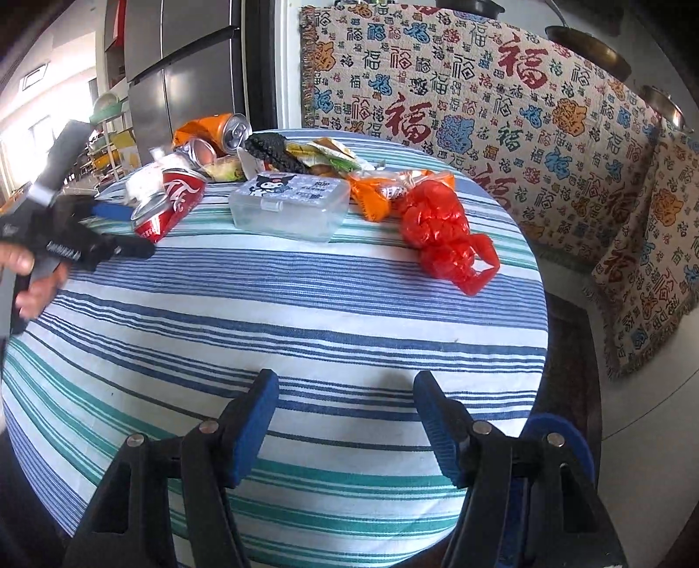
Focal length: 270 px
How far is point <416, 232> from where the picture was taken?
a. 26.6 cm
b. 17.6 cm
b. 17.6 cm
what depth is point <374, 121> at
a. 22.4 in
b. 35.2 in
a. 22.4 in
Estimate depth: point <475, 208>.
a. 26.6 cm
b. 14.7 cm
a. 26.6 cm
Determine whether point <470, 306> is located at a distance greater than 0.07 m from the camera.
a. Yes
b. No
a. Yes
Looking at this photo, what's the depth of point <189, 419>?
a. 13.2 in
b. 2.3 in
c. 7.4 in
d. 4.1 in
d. 4.1 in
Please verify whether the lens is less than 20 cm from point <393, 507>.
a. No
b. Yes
b. Yes
